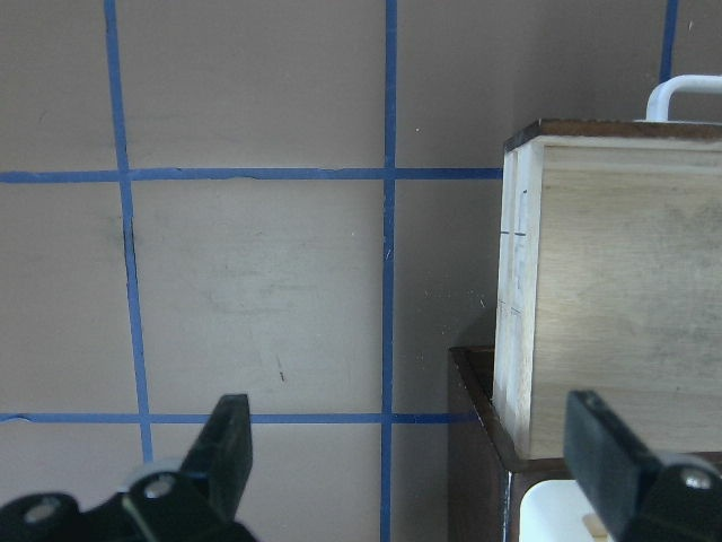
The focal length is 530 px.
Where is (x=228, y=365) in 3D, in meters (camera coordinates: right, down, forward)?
(-0.137, 0.092, 0.511)

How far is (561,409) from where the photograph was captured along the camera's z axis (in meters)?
0.38

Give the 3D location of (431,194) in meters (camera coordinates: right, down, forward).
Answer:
(0.056, -0.068, 0.481)

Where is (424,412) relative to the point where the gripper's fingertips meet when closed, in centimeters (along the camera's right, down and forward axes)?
(4.2, 10.2, 36.1)

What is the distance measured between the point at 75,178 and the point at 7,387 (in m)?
0.22

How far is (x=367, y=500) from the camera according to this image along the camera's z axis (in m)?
0.54

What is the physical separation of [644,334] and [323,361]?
27.9cm

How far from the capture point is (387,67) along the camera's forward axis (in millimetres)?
460

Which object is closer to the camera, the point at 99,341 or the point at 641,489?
the point at 641,489

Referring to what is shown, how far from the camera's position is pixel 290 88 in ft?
1.52

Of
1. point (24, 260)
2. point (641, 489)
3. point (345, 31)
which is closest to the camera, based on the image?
point (641, 489)

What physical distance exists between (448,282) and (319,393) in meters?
0.17

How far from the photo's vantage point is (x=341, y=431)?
52.4cm

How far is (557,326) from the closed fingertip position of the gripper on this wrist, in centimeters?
24.9

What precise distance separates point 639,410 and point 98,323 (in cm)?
47.2

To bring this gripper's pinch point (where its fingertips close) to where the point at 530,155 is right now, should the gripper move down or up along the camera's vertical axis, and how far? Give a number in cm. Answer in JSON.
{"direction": "up", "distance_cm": 10.8}

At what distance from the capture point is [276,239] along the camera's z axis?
488 mm

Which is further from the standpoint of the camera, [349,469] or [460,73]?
[349,469]

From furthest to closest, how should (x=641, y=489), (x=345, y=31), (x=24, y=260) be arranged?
(x=24, y=260) > (x=345, y=31) > (x=641, y=489)

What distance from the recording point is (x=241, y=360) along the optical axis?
1.673 ft

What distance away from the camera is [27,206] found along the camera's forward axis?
1.582 ft

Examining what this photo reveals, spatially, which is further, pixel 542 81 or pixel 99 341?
pixel 99 341

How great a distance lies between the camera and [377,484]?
535 mm

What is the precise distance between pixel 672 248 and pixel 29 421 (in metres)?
0.60

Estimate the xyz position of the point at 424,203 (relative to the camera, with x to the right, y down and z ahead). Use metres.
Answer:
(0.050, -0.060, 0.482)

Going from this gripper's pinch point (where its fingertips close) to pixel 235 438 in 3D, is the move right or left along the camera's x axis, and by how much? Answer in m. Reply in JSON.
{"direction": "left", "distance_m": 0.044}

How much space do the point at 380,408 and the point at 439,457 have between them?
0.08 m
